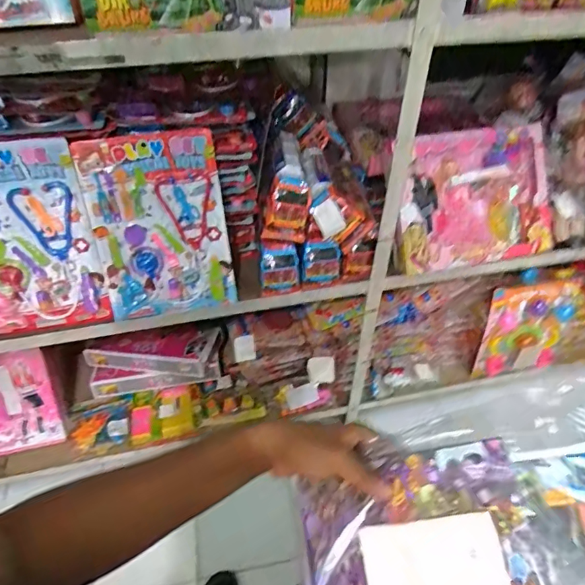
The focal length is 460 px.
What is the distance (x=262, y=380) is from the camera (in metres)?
1.490

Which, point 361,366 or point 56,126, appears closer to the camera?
point 56,126

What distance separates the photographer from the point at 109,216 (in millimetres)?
992

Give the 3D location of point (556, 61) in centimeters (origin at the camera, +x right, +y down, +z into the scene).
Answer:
(86.4, -75.6, 150.4)

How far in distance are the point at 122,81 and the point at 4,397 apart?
3.409 feet

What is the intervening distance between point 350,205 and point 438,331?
0.731 m

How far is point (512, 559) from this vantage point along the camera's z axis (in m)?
0.350

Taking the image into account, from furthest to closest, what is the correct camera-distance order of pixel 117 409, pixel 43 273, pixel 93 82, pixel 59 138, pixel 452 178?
pixel 117 409, pixel 452 178, pixel 43 273, pixel 59 138, pixel 93 82

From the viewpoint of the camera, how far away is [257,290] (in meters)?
1.107

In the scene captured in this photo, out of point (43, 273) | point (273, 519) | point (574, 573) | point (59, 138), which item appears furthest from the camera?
point (273, 519)

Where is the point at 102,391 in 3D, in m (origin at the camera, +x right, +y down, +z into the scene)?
(-0.635, 0.331, 1.535)

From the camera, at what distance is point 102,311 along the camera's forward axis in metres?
1.070

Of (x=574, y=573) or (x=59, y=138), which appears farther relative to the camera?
(x=59, y=138)

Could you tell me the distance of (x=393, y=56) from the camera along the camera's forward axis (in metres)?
1.362

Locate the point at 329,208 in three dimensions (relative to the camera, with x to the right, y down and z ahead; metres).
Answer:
(0.083, -0.188, 1.030)

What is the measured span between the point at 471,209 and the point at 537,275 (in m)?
0.379

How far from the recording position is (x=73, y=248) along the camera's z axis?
1022 millimetres

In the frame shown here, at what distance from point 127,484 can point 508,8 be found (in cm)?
92.0

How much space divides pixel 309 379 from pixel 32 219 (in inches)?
35.27

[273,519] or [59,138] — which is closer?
[59,138]

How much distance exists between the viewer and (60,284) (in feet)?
3.441

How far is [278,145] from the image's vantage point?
3.584 ft

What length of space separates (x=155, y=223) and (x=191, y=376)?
2.064 ft
